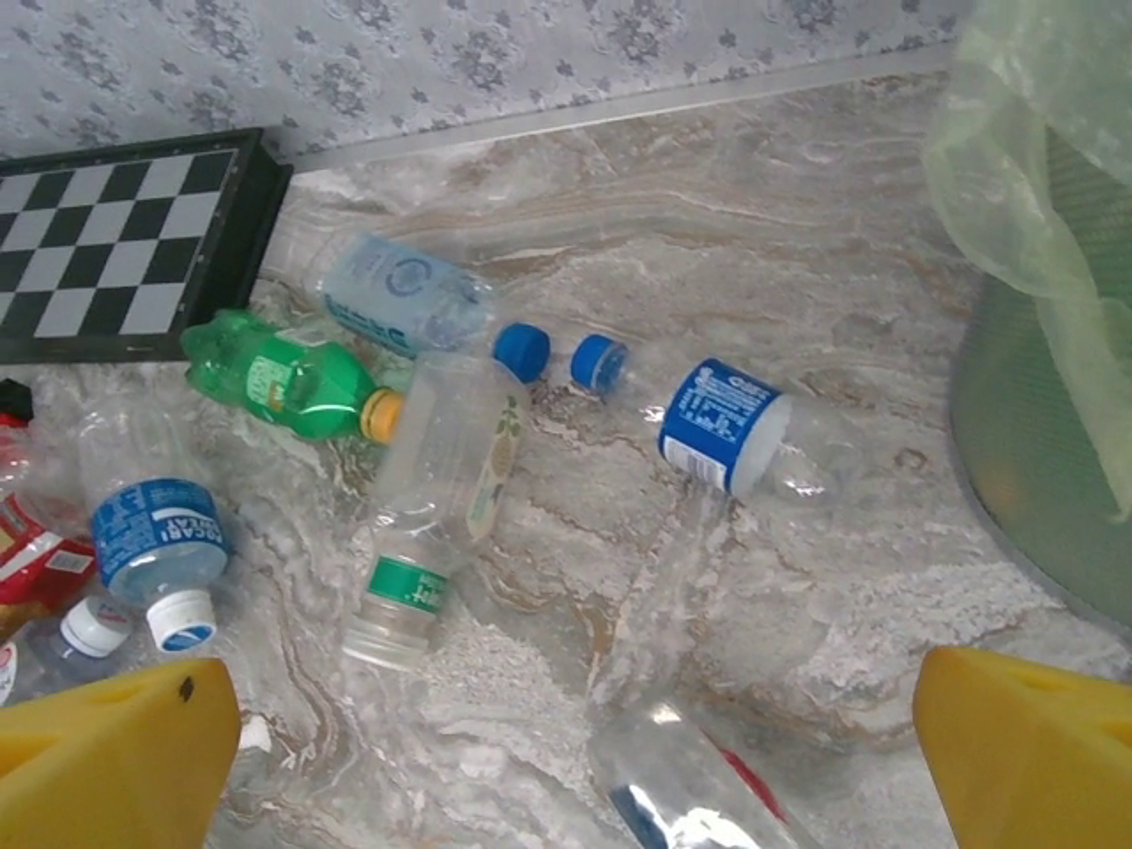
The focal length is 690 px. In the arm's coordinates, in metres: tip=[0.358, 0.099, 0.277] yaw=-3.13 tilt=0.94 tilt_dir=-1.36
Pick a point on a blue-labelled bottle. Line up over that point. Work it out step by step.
Blue-labelled bottle: pixel (154, 520)
Where the gripper would land: (711, 743)
Error right in the picture: about -0.287 m
Error up in the picture: about 0.115 m
Picture right, in the arm's axes = (cos(yaw), sin(yaw)) = (cos(-3.13), sin(-3.13)) = (-1.000, -0.012)
Picture up, in the arm's axes = (-sin(yaw), cos(yaw)) = (0.012, -1.000)
Move = error right * picture right + error up * picture up = -0.287 * (-1.000, -0.012) + 0.115 * (0.012, -1.000) = (0.288, -0.112) m
New position = tip + move = (0.358, 0.099) + (0.288, -0.112) = (0.646, -0.013) m
Length of the move = sqrt(0.288^2 + (-0.112)^2) = 0.309 m
Lined up before moving (within 0.02 m)? 0.309 >= 0.02, so no
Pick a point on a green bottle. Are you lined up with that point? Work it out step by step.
Green bottle: pixel (292, 379)
Where the gripper would land: (711, 743)
Error right in the picture: about -0.213 m
Error up in the picture: about 0.191 m
Picture right, in the arm's axes = (cos(yaw), sin(yaw)) = (cos(-3.13), sin(-3.13)) = (-1.000, -0.012)
Picture up, in the arm's axes = (-sin(yaw), cos(yaw)) = (0.012, -1.000)
Move = error right * picture right + error up * picture up = -0.213 * (-1.000, -0.012) + 0.191 * (0.012, -1.000) = (0.215, -0.188) m
New position = tip + move = (0.358, 0.099) + (0.215, -0.188) = (0.573, -0.089) m
Length of the move = sqrt(0.215^2 + (-0.188)^2) = 0.286 m
Lined up (within 0.02 m)? 0.286 >= 0.02, so no
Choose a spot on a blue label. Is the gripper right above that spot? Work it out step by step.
Blue label: pixel (717, 405)
Where the gripper would land: (711, 743)
Error right in the picture: about 0.019 m
Error up in the picture: about 0.142 m
Picture right, in the arm's axes = (cos(yaw), sin(yaw)) = (cos(-3.13), sin(-3.13)) = (-1.000, -0.012)
Picture up, in the arm's axes = (-sin(yaw), cos(yaw)) = (0.012, -1.000)
Move = error right * picture right + error up * picture up = 0.019 * (-1.000, -0.012) + 0.142 * (0.012, -1.000) = (-0.017, -0.142) m
New position = tip + move = (0.358, 0.099) + (-0.017, -0.142) = (0.341, -0.043) m
Length of the move = sqrt((-0.017)^2 + (-0.142)^2) = 0.143 m
Lined up (within 0.02 m)? 0.143 >= 0.02, so no
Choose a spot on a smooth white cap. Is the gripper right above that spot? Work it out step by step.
Smooth white cap: pixel (183, 619)
Where the gripper would land: (711, 743)
Error right in the picture: about -0.269 m
Error up in the picture: about 0.065 m
Picture right, in the arm's axes = (cos(yaw), sin(yaw)) = (cos(-3.13), sin(-3.13)) = (-1.000, -0.012)
Picture up, in the arm's axes = (-sin(yaw), cos(yaw)) = (0.012, -1.000)
Move = error right * picture right + error up * picture up = -0.269 * (-1.000, -0.012) + 0.065 * (0.012, -1.000) = (0.270, -0.062) m
New position = tip + move = (0.358, 0.099) + (0.270, -0.062) = (0.628, 0.037) m
Length of the move = sqrt(0.270^2 + (-0.062)^2) = 0.277 m
Lined up (within 0.02 m)? 0.277 >= 0.02, so no
